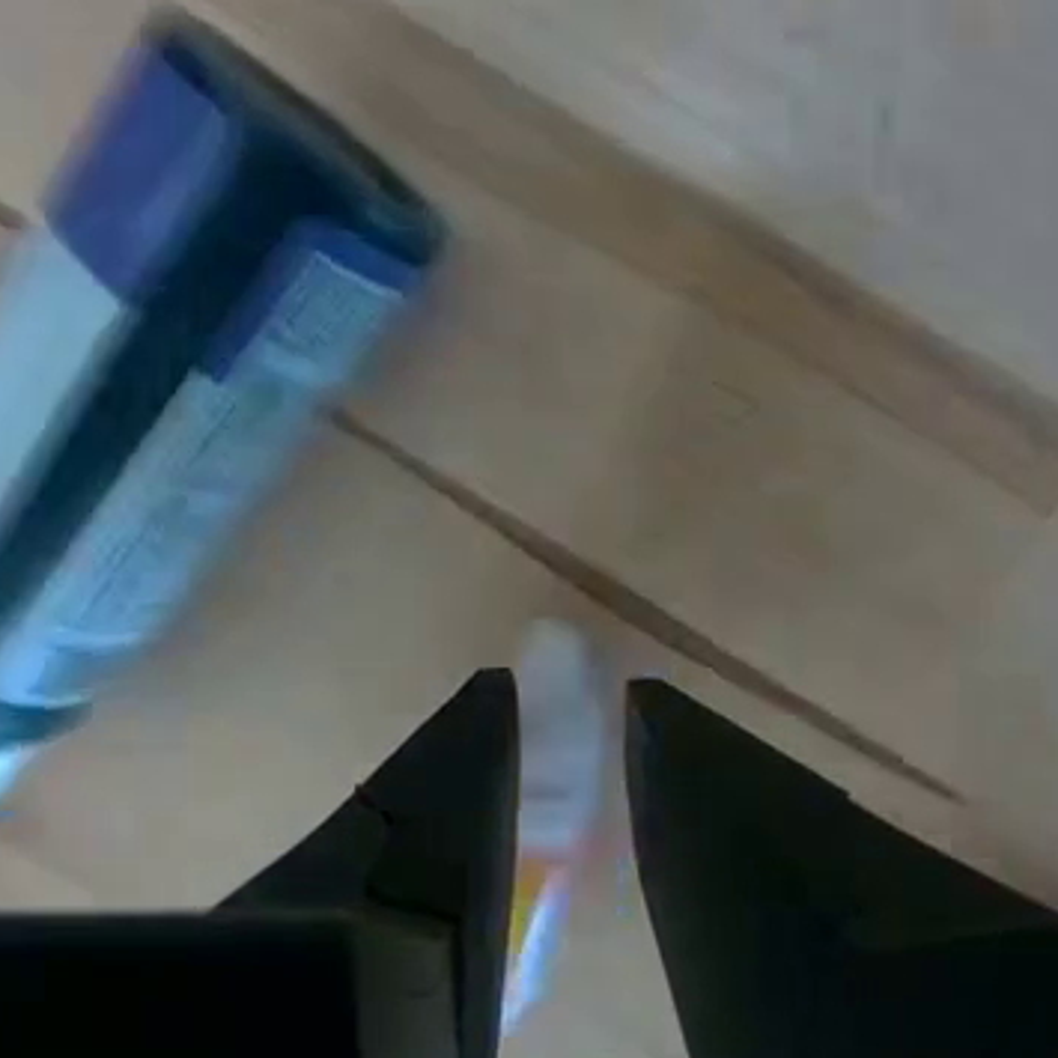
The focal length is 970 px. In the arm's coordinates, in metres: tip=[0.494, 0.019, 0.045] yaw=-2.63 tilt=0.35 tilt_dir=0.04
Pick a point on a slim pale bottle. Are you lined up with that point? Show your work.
Slim pale bottle: pixel (546, 791)
Spot straight below the gripper: (606, 662)
Gap right in the image ≈ -0.009 m
Gap up in the image ≈ -0.019 m
Image right, in the arm's axes = (cos(yaw), sin(yaw)) = (cos(-2.63), sin(-2.63)) = (-0.872, -0.490)
Image up, in the arm's axes = (-sin(yaw), cos(yaw)) = (0.490, -0.872)
Move = gap right × image right + gap up × image up = -0.009 × (-0.872, -0.490) + (-0.019) × (0.490, -0.872) = (-0.001, 0.021) m
New position = tip + move = (0.494, 0.019) + (-0.001, 0.021) = (0.493, 0.040) m
Length of the move = √((-0.001)² + 0.021²) = 0.021 m
Lined up (within 0.02 m)? 0.021 ≥ 0.02, so no
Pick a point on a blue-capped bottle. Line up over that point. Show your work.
Blue-capped bottle: pixel (102, 448)
Spot straight below the gripper: (606, 662)
Gap right in the image ≈ -0.042 m
Gap up in the image ≈ 0.031 m
Image right, in the arm's axes = (cos(yaw), sin(yaw)) = (cos(-2.63), sin(-2.63)) = (-0.872, -0.490)
Image up, in the arm's axes = (-sin(yaw), cos(yaw)) = (0.490, -0.872)
Move = gap right × image right + gap up × image up = -0.042 × (-0.872, -0.490) + 0.031 × (0.490, -0.872) = (0.052, -0.006) m
New position = tip + move = (0.494, 0.019) + (0.052, -0.006) = (0.546, 0.013) m
Length of the move = √(0.052² + (-0.006)²) = 0.052 m
Lined up already (within 0.02 m)? 0.052 ≥ 0.02, so no
